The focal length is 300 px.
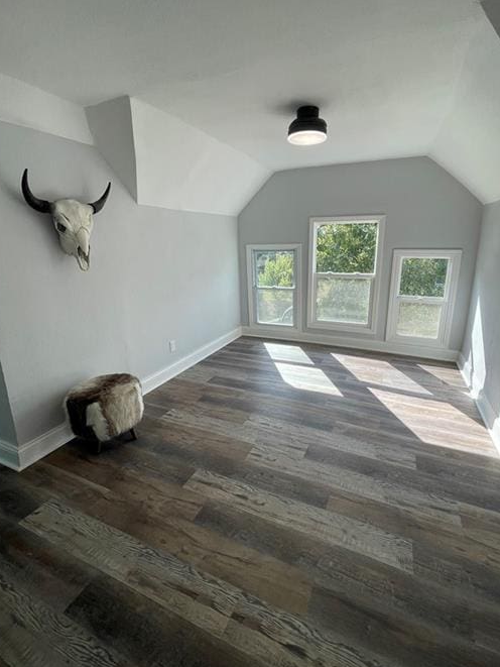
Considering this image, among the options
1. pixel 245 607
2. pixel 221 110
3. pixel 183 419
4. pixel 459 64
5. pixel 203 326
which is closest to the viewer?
pixel 245 607

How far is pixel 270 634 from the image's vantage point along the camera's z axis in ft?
4.01

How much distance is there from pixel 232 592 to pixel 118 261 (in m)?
2.41

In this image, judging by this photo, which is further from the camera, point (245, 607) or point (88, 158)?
point (88, 158)

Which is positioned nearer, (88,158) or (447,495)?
(447,495)

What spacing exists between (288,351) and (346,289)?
46.5 inches

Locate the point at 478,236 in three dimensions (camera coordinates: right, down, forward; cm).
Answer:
(256, -109, 324)

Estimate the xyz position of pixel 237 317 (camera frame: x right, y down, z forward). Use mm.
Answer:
(-188, -273, 4806)

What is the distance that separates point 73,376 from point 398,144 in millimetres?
3699

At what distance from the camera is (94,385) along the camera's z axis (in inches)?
89.2

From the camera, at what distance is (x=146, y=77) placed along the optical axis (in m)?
1.71

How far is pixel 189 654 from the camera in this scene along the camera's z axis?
1.18 metres

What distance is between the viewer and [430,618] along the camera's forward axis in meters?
1.25

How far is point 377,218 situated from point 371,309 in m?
1.17

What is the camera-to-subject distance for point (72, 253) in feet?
6.99

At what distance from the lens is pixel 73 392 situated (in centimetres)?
220

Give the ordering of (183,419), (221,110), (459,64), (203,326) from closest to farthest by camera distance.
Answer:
1. (459,64)
2. (221,110)
3. (183,419)
4. (203,326)

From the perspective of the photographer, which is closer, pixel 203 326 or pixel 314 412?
pixel 314 412

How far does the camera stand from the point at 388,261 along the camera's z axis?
3.75m

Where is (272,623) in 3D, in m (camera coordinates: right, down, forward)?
(0.09, 1.16, 1.25)

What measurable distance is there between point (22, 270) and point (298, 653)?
7.92 ft

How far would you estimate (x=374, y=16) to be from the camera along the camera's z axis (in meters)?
1.24

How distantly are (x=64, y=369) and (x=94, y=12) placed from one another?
2.07 m
